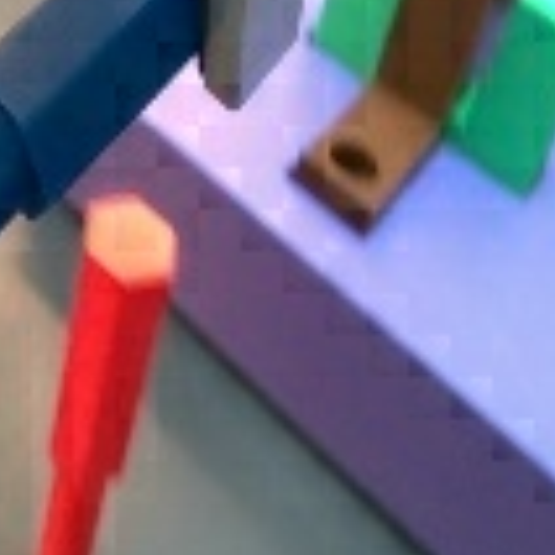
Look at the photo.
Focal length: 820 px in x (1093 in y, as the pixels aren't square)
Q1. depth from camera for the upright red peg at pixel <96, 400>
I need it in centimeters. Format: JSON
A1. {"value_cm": 19.1}

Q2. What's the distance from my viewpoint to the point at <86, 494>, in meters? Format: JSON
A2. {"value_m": 0.213}

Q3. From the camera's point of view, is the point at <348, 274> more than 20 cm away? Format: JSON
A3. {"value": true}

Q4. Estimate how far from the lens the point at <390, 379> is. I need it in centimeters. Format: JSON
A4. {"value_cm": 27.3}

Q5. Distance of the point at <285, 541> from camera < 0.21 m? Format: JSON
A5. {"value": false}

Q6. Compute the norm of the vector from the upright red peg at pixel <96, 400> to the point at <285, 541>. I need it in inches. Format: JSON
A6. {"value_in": 4.1}

